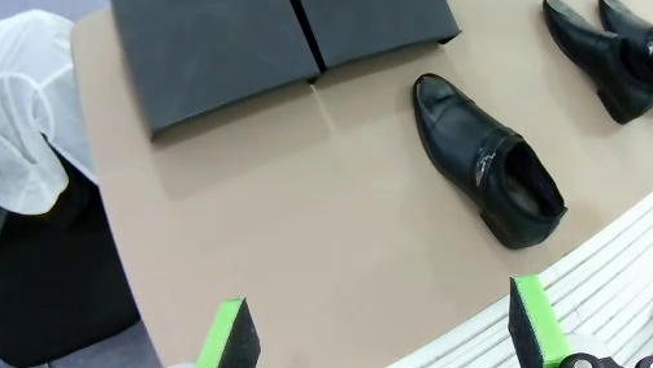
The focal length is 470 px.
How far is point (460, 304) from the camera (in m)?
0.56
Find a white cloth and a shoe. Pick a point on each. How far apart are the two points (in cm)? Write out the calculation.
White cloth: pixel (16, 78), depth: about 68.8 cm
Shoe: pixel (486, 157), depth: about 55.9 cm
Gap across the image: about 82.5 cm
Depth gap = 68.8 - 55.9 = 12.9 cm
Total distance = sqrt(gap across the image^2 + depth gap^2) = sqrt(82.5^2 + 12.9^2) = 83.5 cm
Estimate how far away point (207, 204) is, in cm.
52.6
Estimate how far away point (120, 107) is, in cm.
53.7
